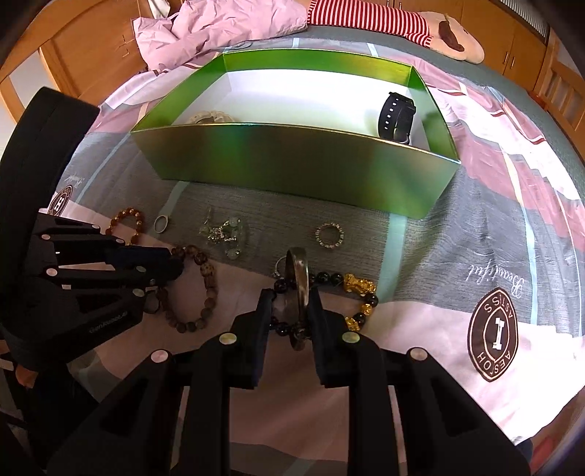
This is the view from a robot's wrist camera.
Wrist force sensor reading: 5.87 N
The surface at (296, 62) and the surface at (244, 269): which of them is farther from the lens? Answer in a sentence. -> In this photo, of the surface at (296, 62) and the surface at (244, 269), the more distant one is the surface at (296, 62).
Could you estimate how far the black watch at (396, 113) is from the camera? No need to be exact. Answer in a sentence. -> Looking through the camera, the black watch at (396, 113) is about 16 centimetres away.
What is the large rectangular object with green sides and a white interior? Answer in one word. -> Box
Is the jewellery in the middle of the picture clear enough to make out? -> Yes, the jewellery is reasonably sharp and well lit.
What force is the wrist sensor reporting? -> The wrist force sensor reports 5.87 N.
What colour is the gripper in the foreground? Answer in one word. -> Black
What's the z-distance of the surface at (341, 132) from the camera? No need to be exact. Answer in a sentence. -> The distance between the lens and the surface at (341, 132) is 12 centimetres.
